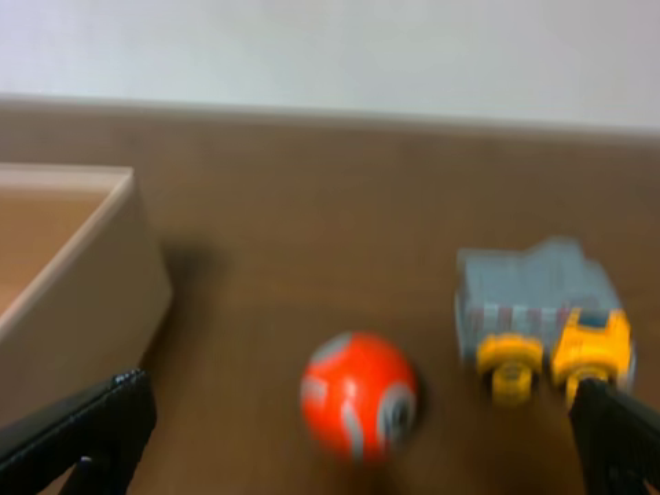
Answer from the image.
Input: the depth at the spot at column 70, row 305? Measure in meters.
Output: I'd estimate 0.225 m.
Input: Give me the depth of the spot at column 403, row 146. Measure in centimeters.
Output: 51.0 cm from the camera.
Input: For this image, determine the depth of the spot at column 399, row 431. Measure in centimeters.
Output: Somewhere near 21.0 cm.
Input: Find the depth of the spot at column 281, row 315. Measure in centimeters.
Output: It's 31.3 cm away.
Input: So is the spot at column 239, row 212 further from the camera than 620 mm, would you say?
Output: no
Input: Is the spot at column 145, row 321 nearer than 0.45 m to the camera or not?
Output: yes
